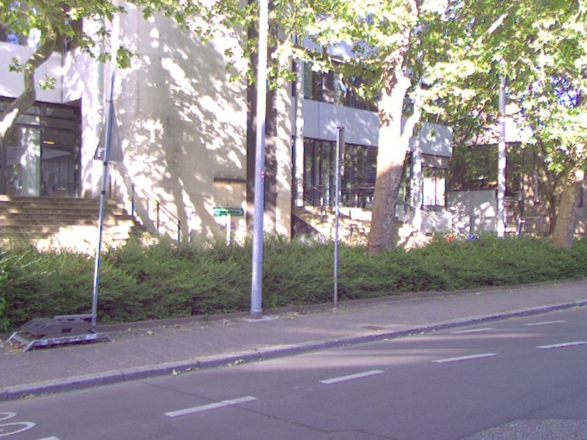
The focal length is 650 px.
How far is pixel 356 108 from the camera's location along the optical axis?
32266mm

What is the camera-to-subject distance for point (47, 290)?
8.52 metres

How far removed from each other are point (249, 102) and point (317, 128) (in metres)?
9.48

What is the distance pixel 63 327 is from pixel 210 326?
2352 mm

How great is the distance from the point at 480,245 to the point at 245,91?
8598 millimetres

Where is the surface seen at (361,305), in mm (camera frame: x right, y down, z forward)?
(1244, 1525, 12131)

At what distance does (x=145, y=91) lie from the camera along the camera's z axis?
61.7ft

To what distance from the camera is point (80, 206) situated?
17184mm

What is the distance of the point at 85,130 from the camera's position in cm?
2023

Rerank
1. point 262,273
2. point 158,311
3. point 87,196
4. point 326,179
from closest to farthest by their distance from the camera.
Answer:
1. point 158,311
2. point 262,273
3. point 87,196
4. point 326,179

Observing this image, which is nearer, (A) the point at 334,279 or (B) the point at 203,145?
(A) the point at 334,279

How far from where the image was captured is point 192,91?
1956 centimetres

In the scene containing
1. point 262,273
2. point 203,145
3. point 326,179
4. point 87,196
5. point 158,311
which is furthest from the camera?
point 326,179

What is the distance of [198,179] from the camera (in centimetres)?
1973

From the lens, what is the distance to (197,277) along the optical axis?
10.5 m

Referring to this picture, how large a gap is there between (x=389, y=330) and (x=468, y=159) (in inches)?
1435

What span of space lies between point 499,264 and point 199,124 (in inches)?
371

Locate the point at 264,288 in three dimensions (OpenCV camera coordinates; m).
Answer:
(-0.50, 1.13, 11.12)

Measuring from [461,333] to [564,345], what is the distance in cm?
150

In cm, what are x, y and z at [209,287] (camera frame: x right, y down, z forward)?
(-138, 106, 1051)

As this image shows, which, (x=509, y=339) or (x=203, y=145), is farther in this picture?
(x=203, y=145)

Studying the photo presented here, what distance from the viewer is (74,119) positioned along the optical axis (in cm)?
2205

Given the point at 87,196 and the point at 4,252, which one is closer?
the point at 4,252
